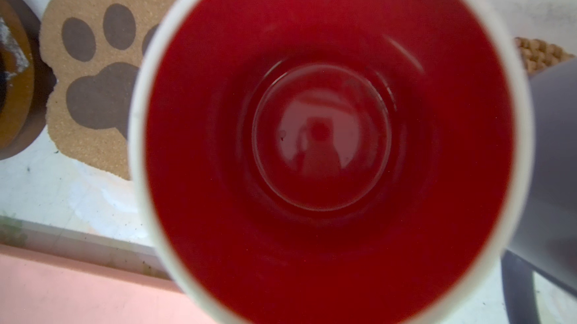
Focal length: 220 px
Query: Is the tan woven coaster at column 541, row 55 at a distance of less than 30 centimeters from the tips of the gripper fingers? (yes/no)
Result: Yes.
